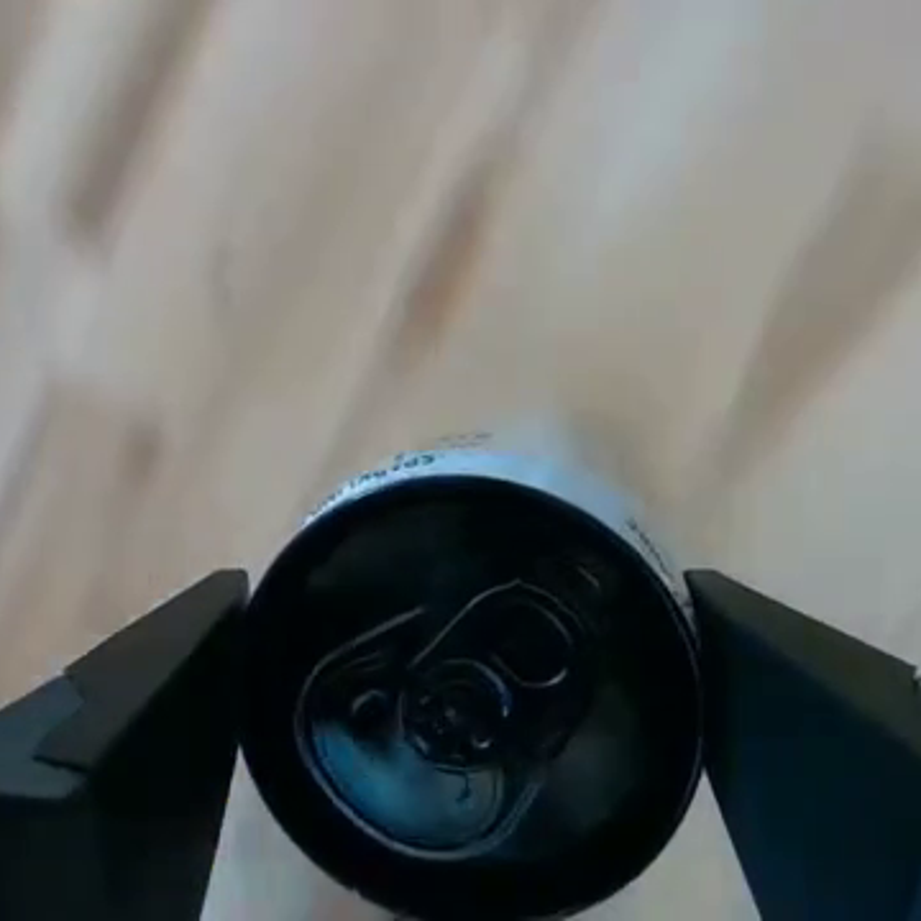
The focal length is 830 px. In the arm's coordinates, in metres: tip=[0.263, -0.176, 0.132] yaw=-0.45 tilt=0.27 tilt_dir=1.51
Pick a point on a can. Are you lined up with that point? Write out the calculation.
Can: at (472, 681)
Where the gripper would land: (476, 611)
Offset right in the picture ≈ -0.001 m
Offset up in the picture ≈ -0.003 m
Picture right, in the arm's axes = (cos(yaw), sin(yaw)) = (cos(-0.45), sin(-0.45)) = (0.900, -0.435)
Picture up, in the arm's axes = (-sin(yaw), cos(yaw)) = (0.435, 0.900)
Move = offset right × picture right + offset up × picture up = -0.001 × (0.900, -0.435) + (-0.003) × (0.435, 0.900) = (-0.002, -0.002) m
Target = tip + move = (0.263, -0.176) + (-0.002, -0.002) = (0.261, -0.178) m
Distance to move = √((-0.002)² + (-0.002)²) = 0.003 m
Lined up (within 0.02 m)? 0.003 < 0.02, so yes
